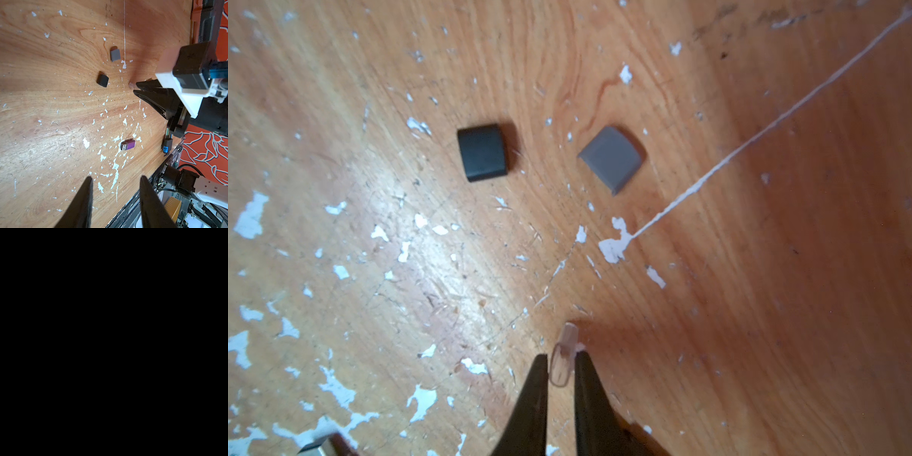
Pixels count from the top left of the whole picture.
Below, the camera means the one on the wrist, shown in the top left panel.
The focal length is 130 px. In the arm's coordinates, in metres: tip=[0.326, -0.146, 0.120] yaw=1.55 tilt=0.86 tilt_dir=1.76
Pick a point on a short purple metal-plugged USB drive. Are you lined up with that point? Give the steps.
Short purple metal-plugged USB drive: at (127, 145)
Where the gripper would land if lowered vertically: (54, 135)
Gap right in the picture ≈ 0.147 m
Gap up in the picture ≈ -0.078 m
Picture right, in the arm's axes = (cos(yaw), sin(yaw)) = (cos(1.55), sin(1.55)) = (0.021, 1.000)
Picture up, in the arm's axes = (-sin(yaw), cos(yaw)) = (-1.000, 0.021)
Move = gap right * picture right + gap up * picture up = 0.147 * (0.021, 1.000) + (-0.078) * (-1.000, 0.021) = (0.081, 0.145) m
New position = tip + move = (0.326, -0.146) + (0.081, 0.145) = (0.407, -0.001) m
Distance to move = sqrt(0.081^2 + 0.145^2) = 0.166 m
Lined up (within 0.02 m)? 0.166 >= 0.02, so no
